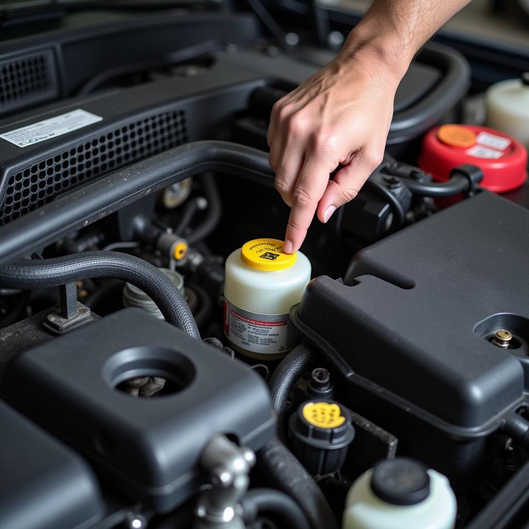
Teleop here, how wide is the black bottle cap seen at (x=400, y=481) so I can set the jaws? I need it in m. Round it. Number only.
0.05
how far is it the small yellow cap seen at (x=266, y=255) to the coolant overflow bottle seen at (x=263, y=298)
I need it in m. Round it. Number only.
0.04
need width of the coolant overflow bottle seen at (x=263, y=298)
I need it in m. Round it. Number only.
0.07
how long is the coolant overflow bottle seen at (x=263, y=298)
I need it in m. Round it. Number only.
0.11
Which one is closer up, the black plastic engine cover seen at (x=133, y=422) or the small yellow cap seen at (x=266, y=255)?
black plastic engine cover
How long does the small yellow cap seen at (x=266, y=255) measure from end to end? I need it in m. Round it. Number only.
0.05
